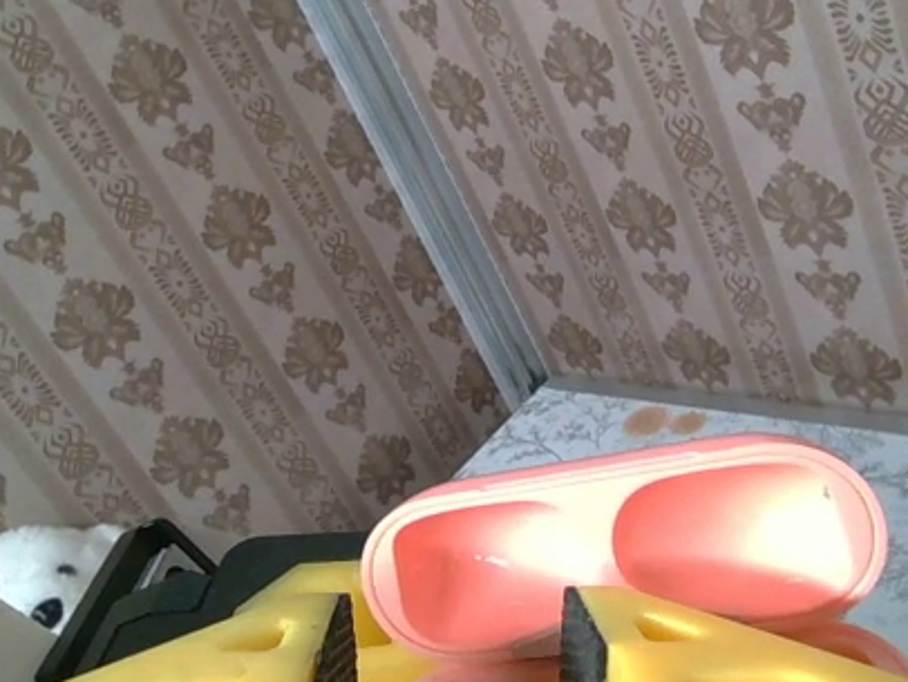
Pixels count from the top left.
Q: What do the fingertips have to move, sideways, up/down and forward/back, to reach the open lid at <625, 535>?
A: It needs 19 mm right, 4 mm up and 10 mm forward.
